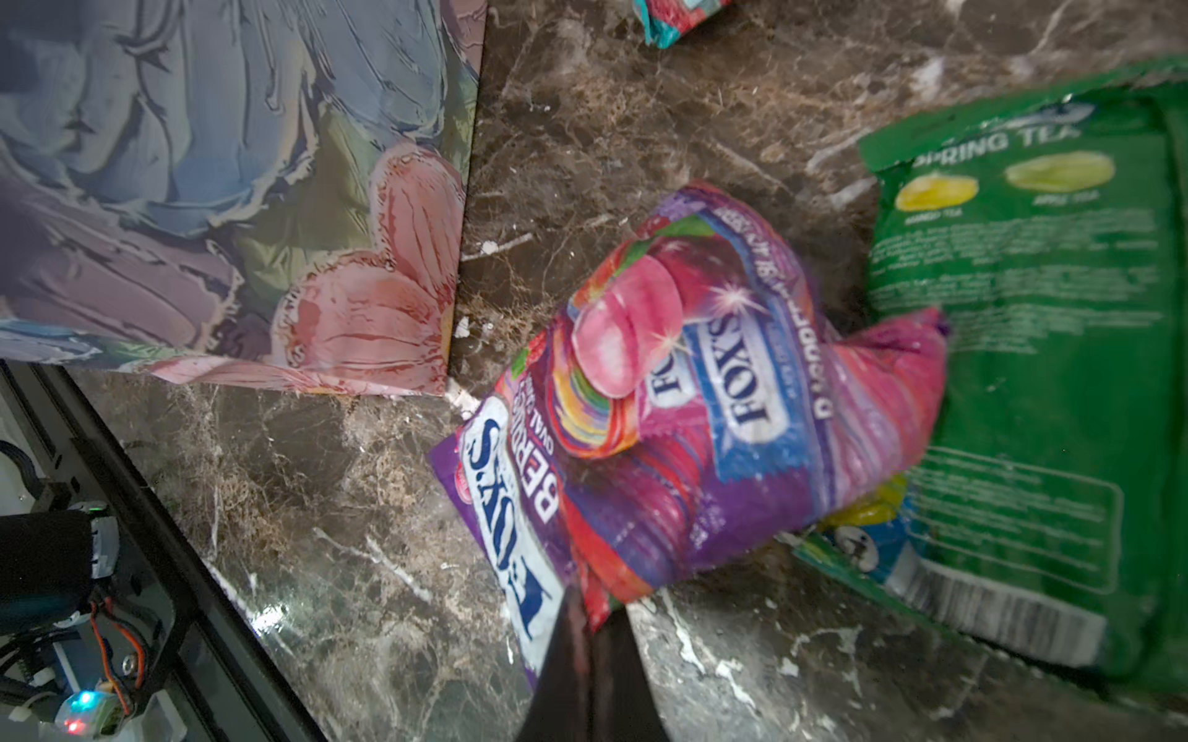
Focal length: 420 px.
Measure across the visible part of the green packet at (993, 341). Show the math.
Real size ≈ 13.1 cm
Endpoints: (993, 99), (993, 643)
Size in the image = 643 − 99 = 544 px
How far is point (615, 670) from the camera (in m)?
0.067
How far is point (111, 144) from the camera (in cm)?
9.4
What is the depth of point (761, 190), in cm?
16.0
